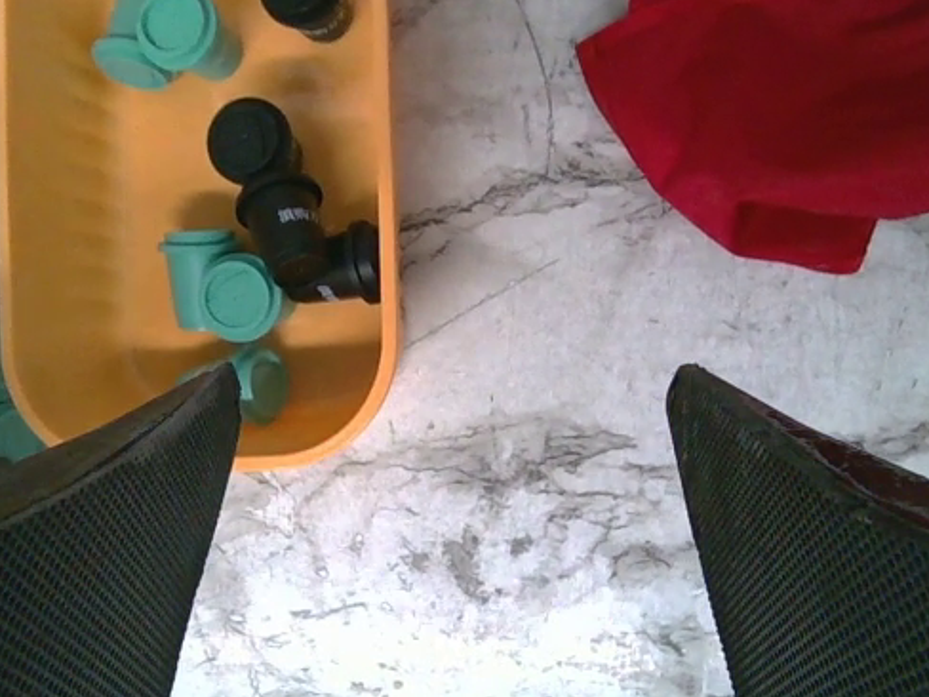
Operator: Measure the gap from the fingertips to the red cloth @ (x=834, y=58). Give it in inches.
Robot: The gap is 9.5 inches.
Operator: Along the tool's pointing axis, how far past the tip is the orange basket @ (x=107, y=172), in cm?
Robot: 19.1 centimetres from the fingertips.
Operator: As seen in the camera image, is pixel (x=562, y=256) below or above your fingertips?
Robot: Pixel (x=562, y=256) appears above the fingertips in the camera image.
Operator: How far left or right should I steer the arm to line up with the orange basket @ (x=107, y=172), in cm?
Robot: 16.4 centimetres to the left, approximately.
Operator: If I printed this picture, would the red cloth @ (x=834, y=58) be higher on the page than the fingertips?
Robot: Yes.
